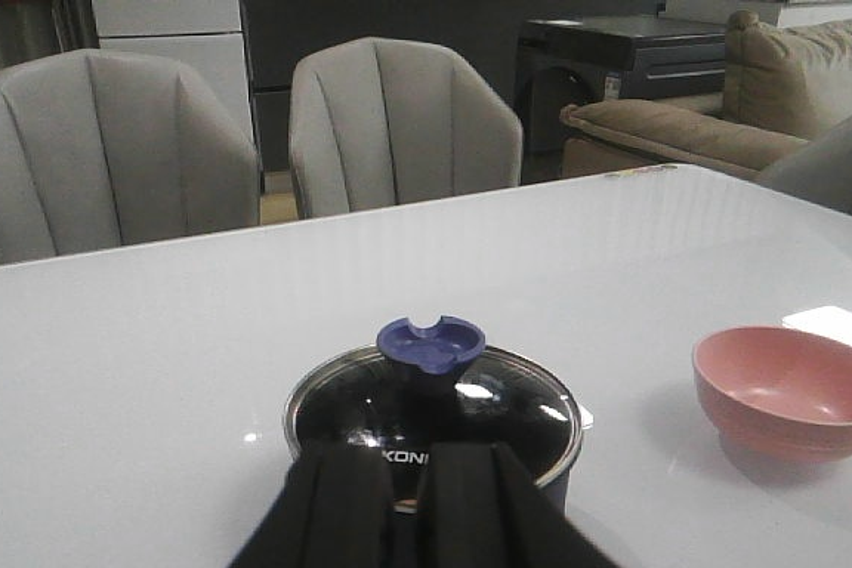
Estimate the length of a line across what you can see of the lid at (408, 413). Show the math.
Actual span ≈ 16.5 cm
Edges: (288, 436), (563, 385)
Span in the image = √((563 - 288)² + (436 - 385)²) = 280 px
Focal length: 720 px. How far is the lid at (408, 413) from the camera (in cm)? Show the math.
Distance = focal length · actual span / span in the image = 720 · 16.5 / 280 = 42.4 cm
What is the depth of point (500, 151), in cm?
145.1
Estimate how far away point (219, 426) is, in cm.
56.1
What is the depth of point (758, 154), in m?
1.556
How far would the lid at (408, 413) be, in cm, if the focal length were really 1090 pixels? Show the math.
Distance = focal length · actual span / span in the image = 1090 · 16.5 / 280 = 64.2 cm
